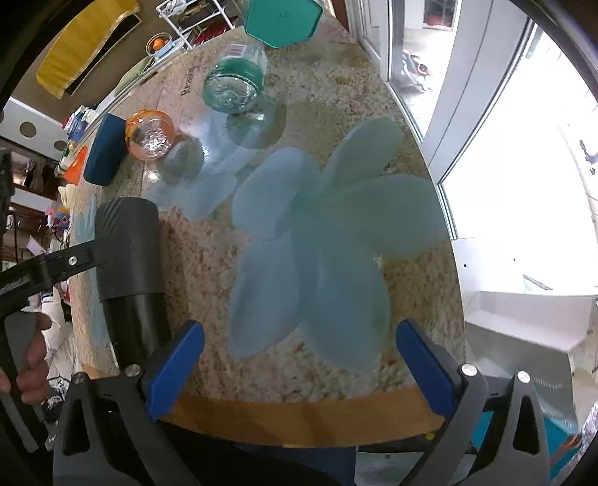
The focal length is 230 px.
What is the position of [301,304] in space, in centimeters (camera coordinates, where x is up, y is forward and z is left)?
(-4.4, 19.8, -0.2)

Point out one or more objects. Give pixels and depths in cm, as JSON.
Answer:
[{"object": "table", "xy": [336, 381], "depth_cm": 18.1}]

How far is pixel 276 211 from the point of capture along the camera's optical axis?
21.6cm

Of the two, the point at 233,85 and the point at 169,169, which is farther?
the point at 169,169

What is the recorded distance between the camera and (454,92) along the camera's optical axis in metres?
0.334

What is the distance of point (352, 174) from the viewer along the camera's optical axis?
20.1 cm

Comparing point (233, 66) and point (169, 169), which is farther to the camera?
point (169, 169)

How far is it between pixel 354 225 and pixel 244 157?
142 mm

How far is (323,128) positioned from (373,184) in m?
0.083

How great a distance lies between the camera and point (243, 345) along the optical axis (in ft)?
0.684

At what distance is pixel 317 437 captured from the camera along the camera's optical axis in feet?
0.573

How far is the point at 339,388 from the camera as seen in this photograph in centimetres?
17.9

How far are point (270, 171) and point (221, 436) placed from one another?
308mm

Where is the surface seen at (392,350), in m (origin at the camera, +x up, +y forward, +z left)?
(-0.082, 0.172, -0.080)

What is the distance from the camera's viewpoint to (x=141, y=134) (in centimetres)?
22.7

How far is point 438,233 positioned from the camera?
173 millimetres

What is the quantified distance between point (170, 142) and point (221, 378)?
0.315 metres
